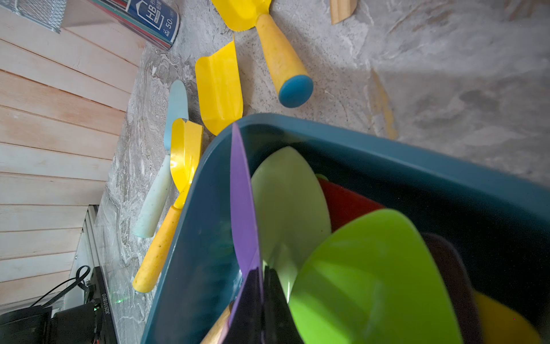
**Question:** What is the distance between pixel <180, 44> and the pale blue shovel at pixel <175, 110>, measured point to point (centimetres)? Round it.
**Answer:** That's roughly 13 centimetres.

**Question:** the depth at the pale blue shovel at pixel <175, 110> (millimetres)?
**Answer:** I'd say 264 millimetres.

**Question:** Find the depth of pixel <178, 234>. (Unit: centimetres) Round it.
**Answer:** The depth is 12 centimetres.

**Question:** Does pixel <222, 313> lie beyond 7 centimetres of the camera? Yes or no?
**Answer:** Yes.

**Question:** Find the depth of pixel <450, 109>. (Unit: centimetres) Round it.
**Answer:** I'd estimate 10 centimetres.

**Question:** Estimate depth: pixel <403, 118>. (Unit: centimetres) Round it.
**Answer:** It's about 11 centimetres away.

